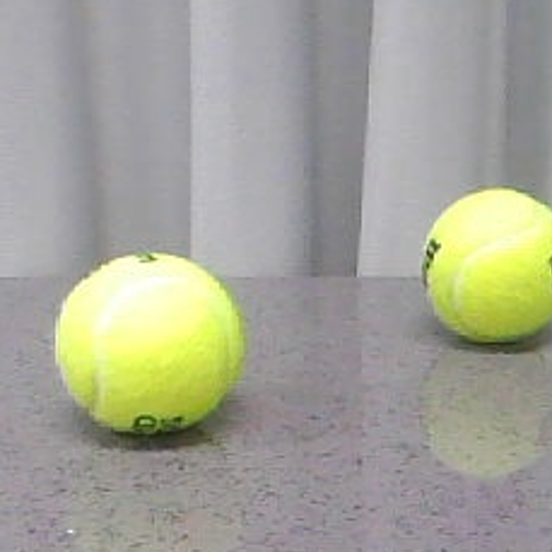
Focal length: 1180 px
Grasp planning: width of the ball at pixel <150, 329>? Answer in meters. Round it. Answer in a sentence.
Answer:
It measures about 0.07 metres.
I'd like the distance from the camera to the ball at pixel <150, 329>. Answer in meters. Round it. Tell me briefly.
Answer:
Around 0.43 metres.
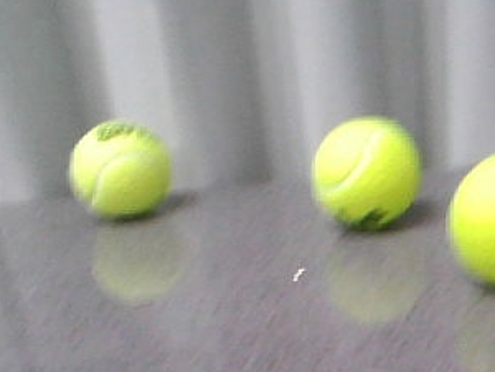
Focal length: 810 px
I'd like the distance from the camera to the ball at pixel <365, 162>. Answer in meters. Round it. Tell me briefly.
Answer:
Around 0.50 metres.
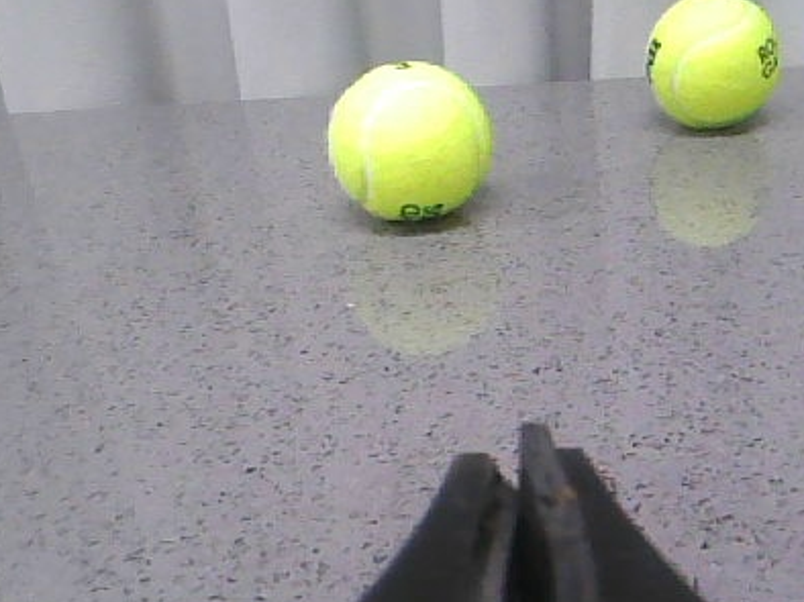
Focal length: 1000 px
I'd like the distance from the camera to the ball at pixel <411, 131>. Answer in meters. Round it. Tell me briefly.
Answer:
Around 0.42 metres.
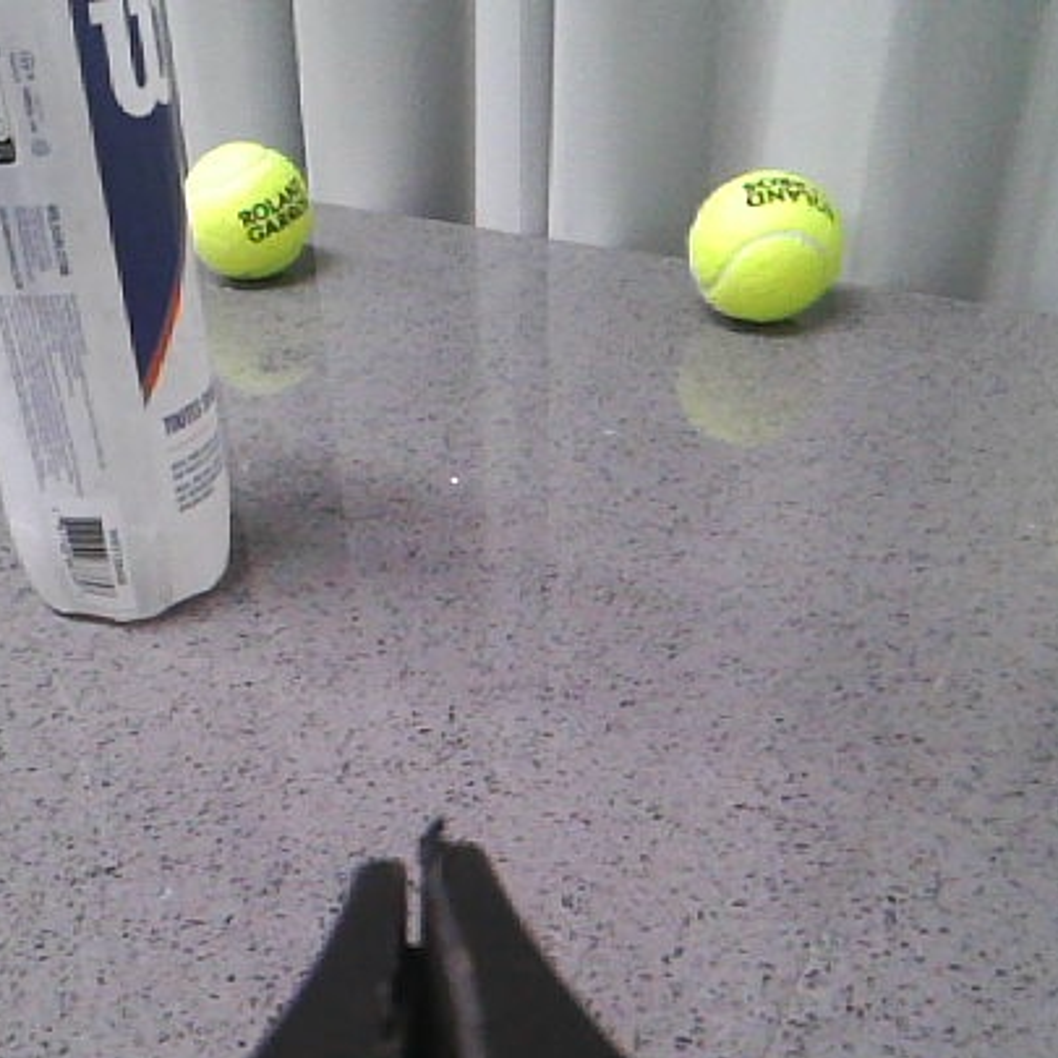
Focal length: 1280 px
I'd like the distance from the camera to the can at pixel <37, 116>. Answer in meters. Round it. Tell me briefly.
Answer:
Around 0.33 metres.
